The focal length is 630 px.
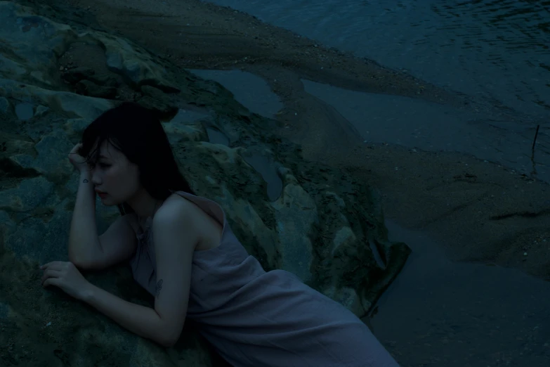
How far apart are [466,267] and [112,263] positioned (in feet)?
8.41

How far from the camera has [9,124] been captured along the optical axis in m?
3.42

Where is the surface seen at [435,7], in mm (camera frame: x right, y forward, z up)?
(2443, 9547, 2684)

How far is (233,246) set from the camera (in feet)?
8.21

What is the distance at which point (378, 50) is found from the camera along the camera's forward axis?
8258 mm

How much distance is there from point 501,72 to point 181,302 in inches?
245

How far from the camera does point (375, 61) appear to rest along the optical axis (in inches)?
313

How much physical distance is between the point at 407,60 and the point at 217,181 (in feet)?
16.3

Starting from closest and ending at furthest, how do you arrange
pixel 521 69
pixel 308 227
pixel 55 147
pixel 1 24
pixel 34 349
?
pixel 34 349 < pixel 55 147 < pixel 308 227 < pixel 1 24 < pixel 521 69

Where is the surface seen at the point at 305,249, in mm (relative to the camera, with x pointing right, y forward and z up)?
(182, 3775, -396)

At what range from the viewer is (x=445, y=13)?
9.30 metres

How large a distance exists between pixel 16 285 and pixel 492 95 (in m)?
5.92

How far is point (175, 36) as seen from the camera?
24.6 feet

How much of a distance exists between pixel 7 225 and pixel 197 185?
1173mm

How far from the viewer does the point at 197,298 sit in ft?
8.10

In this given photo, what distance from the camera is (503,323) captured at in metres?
3.67

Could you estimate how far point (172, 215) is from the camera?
2324 mm

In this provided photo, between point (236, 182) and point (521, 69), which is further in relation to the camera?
point (521, 69)

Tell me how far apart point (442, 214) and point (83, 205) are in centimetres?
294

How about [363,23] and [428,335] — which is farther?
[363,23]

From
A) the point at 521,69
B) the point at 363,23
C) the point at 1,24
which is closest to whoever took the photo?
the point at 1,24

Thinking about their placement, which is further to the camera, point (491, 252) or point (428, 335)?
point (491, 252)

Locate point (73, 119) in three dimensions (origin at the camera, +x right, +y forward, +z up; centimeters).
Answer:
(-112, 346, 36)
